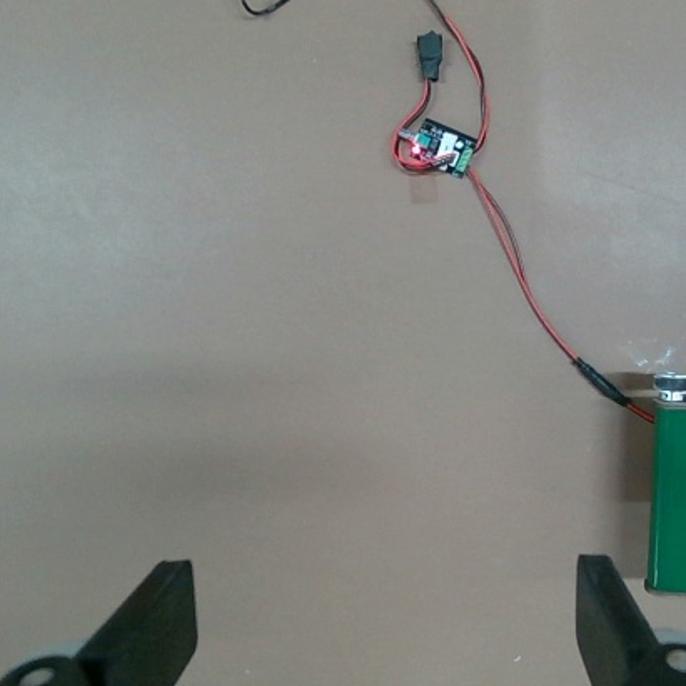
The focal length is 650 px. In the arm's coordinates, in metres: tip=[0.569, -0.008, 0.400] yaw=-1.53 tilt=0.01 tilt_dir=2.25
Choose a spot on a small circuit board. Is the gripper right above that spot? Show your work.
Small circuit board: at (438, 144)
Going straight down, the gripper lands at: (424, 353)
Gap right in the image ≈ 0.014 m
Gap up in the image ≈ 0.179 m
Image right, in the arm's axes = (cos(yaw), sin(yaw)) = (cos(-1.53), sin(-1.53)) = (0.041, -0.999)
Image up, in the arm's axes = (-sin(yaw), cos(yaw)) = (0.999, 0.041)
Move = gap right * image right + gap up * image up = 0.014 * (0.041, -0.999) + 0.179 * (0.999, 0.041) = (0.179, -0.007) m
Goal = tip + move = (0.569, -0.008) + (0.179, -0.007) = (0.748, -0.015) m
Length of the move = sqrt(0.179^2 + (-0.007)^2) = 0.179 m
Lined up (within 0.02 m)? 0.179 >= 0.02, so no
